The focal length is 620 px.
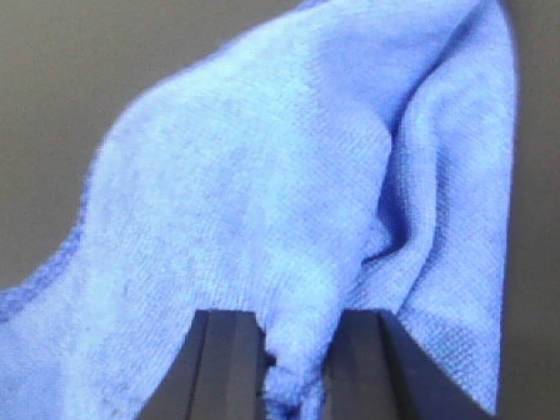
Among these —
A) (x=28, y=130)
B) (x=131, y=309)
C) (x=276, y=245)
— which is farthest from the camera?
(x=28, y=130)

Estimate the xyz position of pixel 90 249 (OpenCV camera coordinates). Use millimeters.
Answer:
(-52, 11, 173)

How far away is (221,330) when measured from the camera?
0.342 feet

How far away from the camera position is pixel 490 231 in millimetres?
150

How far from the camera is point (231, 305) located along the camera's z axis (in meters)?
0.136

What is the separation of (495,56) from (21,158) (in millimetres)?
136

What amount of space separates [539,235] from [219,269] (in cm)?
7.6

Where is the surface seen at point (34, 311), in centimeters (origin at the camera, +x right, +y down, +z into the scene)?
(-6.8, 2.8, 17.5)

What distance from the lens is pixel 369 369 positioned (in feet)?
0.308

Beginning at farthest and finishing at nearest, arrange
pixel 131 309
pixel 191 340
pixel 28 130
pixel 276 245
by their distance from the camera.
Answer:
pixel 28 130, pixel 131 309, pixel 276 245, pixel 191 340

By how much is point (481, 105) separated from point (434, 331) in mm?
61

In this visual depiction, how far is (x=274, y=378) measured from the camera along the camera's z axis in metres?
0.102

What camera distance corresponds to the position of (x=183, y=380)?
0.296 ft

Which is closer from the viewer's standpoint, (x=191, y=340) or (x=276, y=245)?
(x=191, y=340)

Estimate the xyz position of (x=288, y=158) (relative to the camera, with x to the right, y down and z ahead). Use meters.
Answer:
(0.002, -0.012, 0.137)

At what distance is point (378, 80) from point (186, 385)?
0.095 m

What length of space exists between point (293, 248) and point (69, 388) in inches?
3.18

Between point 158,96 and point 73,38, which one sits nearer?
point 158,96

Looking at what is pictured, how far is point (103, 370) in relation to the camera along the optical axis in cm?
16.2

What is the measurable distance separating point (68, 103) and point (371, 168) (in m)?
0.097

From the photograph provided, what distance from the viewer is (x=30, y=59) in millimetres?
195

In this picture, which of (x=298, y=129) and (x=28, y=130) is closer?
(x=298, y=129)

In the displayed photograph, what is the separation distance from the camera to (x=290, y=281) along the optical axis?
0.117 m
